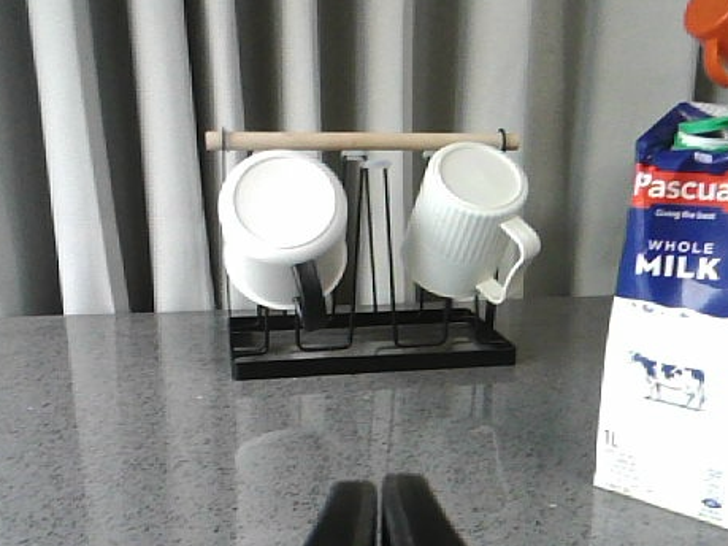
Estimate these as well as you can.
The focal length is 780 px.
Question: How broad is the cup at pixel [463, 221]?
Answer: 97 millimetres.

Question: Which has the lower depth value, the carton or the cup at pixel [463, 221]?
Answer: The carton.

